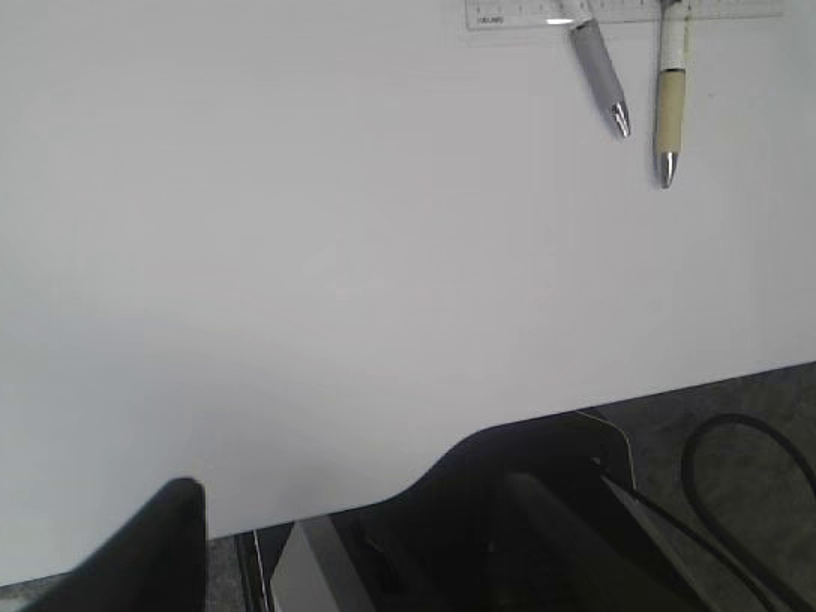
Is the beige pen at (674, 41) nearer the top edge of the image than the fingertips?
Yes
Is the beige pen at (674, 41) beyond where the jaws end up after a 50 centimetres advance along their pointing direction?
No
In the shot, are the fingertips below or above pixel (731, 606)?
Above
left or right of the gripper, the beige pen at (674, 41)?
Right
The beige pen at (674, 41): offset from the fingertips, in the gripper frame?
Right by 15.5 centimetres, up by 7.6 centimetres, forward by 27.8 centimetres
